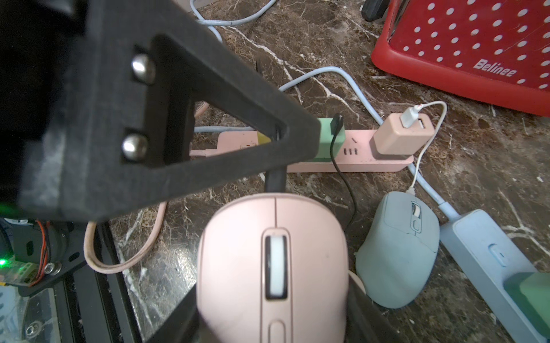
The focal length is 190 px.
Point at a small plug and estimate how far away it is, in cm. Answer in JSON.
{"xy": [409, 117], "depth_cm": 17.3}
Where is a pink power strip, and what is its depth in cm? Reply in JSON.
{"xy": [354, 159], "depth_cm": 22.2}
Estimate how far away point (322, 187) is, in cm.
23.8
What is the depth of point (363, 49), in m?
0.337
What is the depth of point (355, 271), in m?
0.202
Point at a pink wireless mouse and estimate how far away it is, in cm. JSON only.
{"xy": [272, 277], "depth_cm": 6.5}
